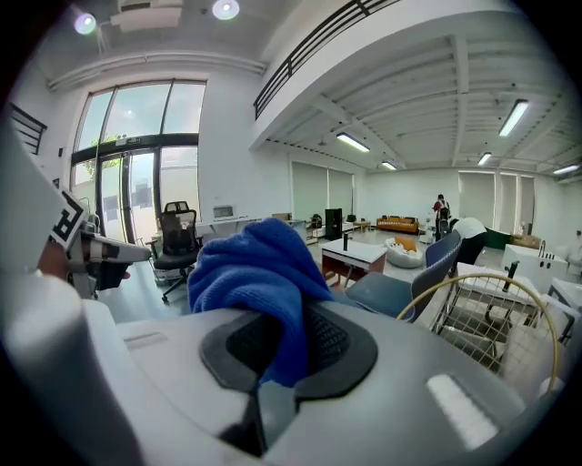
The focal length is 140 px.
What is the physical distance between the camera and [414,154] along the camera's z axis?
122.36 inches

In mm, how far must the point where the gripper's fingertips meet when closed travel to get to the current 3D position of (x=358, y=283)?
848

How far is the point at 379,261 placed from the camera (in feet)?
3.741

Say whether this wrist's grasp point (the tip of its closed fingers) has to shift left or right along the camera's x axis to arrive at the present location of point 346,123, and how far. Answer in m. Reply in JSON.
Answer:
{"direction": "right", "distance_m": 0.921}

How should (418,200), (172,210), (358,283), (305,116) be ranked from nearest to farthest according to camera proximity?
(358,283)
(172,210)
(305,116)
(418,200)

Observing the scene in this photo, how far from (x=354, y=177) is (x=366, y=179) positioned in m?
0.569

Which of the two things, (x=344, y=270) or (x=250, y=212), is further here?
(x=250, y=212)

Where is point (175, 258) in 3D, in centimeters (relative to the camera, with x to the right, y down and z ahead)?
(-128.9, 31.0, 119.4)

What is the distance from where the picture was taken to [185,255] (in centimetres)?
129.6

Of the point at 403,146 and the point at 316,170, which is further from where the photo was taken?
the point at 316,170

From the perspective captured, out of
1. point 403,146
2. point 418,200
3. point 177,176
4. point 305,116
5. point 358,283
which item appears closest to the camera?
point 358,283

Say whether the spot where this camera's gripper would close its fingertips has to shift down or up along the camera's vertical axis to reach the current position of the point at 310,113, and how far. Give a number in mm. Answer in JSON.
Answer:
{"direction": "up", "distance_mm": 2112}

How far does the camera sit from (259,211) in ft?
10.845

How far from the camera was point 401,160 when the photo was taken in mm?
3729

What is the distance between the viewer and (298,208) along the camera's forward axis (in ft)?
13.325

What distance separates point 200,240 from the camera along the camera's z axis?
141.2 centimetres

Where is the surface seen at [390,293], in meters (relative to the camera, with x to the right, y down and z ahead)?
(0.545, 0.366, 0.648)

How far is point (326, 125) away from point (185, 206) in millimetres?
2914

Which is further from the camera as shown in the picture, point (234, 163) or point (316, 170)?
point (316, 170)

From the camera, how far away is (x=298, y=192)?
3985 mm

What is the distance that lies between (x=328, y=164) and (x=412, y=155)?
2.791 meters

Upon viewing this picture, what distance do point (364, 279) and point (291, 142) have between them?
3.588 meters

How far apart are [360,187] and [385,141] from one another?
285.5 centimetres

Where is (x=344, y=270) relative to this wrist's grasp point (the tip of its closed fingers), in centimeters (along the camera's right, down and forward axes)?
(58.4, 43.3, 141.7)

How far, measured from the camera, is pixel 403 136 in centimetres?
231.2

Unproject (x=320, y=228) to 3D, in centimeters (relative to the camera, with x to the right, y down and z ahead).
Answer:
(83.5, -1.7, 443.4)

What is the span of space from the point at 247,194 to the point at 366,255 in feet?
9.259
